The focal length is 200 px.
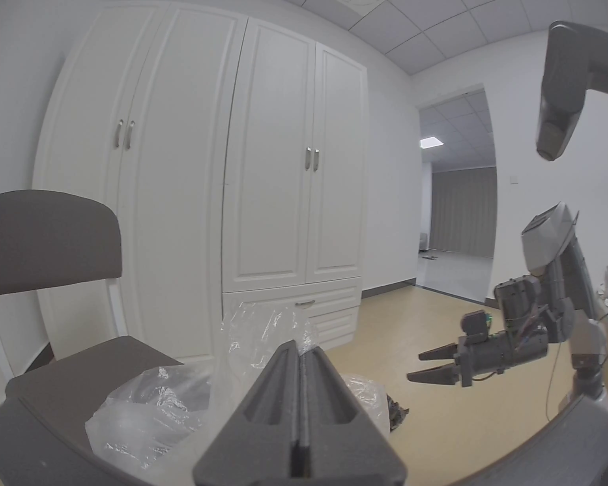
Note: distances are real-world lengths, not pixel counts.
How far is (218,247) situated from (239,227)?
11.5 centimetres

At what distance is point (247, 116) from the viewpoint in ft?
2.474

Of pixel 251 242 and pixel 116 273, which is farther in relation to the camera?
pixel 251 242

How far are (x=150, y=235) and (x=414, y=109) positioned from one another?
3.179 meters

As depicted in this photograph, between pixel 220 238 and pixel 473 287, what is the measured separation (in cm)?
309.6

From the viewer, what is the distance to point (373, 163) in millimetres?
1901

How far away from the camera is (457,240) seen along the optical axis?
4910 mm

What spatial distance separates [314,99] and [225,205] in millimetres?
693

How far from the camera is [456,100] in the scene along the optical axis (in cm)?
242.9

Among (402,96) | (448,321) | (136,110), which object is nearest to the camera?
(136,110)

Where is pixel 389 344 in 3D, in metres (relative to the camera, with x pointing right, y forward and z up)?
(0.556, 1.191, -0.657)

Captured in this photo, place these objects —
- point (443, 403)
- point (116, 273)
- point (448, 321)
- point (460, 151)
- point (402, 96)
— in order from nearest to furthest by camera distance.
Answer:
1. point (116, 273)
2. point (443, 403)
3. point (448, 321)
4. point (402, 96)
5. point (460, 151)

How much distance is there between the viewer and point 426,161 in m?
5.370

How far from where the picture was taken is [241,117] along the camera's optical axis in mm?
742

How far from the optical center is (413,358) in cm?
102.0

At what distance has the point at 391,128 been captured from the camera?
79.70 inches

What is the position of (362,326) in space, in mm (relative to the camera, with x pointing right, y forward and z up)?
(442, 1445, -625)

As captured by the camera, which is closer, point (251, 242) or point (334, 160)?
point (251, 242)

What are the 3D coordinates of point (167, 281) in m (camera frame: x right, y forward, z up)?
(-0.516, 0.680, -0.148)

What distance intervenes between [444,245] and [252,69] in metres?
6.305

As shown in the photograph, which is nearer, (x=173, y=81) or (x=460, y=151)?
(x=173, y=81)

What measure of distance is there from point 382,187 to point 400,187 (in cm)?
33.8

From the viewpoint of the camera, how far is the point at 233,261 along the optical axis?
80.6 cm
